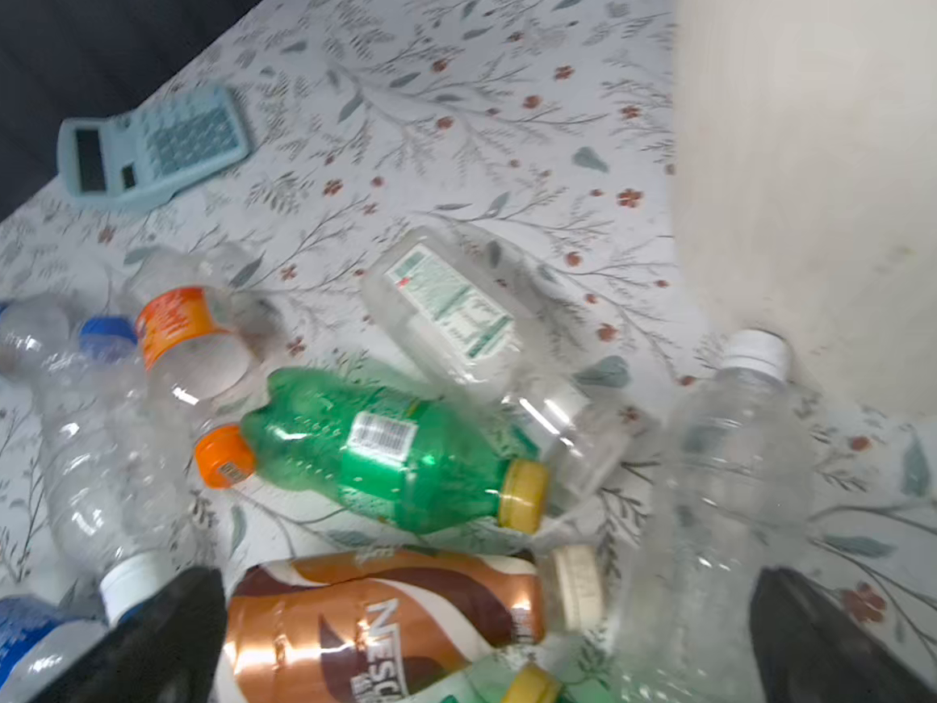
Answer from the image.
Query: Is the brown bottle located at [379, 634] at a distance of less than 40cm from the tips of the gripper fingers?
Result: yes
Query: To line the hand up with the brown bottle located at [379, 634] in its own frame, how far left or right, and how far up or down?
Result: 4.2cm to the left, 12.7cm down
